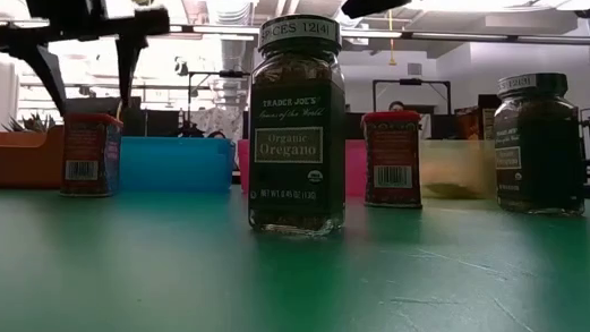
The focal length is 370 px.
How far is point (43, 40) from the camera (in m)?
0.374
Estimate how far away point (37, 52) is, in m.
0.353
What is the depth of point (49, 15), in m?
0.307
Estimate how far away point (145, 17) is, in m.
0.361
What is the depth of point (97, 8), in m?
0.354
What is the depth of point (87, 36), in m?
0.380
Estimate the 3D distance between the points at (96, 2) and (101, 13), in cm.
1.0
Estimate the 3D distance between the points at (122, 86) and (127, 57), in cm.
3.1
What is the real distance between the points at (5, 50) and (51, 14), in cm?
13.1
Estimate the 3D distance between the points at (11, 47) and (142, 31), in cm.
12.5
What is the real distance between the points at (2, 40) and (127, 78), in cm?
11.5
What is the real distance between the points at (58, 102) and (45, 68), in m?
0.035
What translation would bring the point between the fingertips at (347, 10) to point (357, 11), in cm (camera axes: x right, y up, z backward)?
1.5, 0.2, -0.9
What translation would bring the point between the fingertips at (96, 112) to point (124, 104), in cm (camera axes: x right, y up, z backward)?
2.9, 0.8, 0.2
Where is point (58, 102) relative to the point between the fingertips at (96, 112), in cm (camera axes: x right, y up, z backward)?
-3.4, 1.0, 1.4
